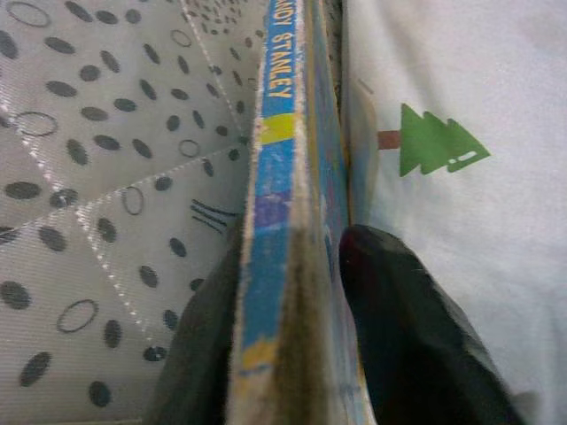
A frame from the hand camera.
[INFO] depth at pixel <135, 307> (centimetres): 10.9
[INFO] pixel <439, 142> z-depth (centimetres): 18.6
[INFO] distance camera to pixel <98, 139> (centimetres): 11.3
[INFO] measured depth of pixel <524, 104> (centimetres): 18.5
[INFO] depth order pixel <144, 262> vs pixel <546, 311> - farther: pixel <546, 311>
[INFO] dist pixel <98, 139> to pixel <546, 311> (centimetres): 19.7
